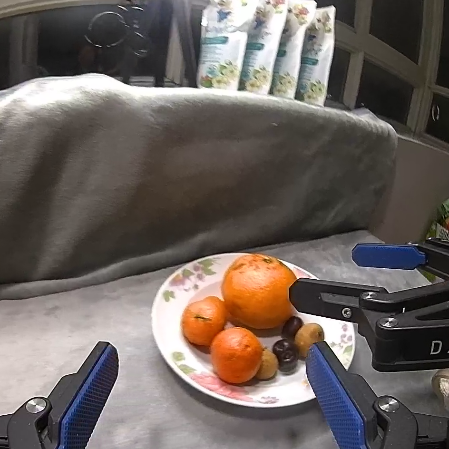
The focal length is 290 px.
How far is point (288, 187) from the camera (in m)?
0.358
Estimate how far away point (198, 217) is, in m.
0.331
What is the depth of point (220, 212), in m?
0.343
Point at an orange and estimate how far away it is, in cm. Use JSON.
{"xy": [235, 349], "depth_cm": 19.5}
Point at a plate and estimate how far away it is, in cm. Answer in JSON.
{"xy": [198, 280], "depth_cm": 29.2}
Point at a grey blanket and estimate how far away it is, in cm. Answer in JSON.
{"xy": [55, 183], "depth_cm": 24.3}
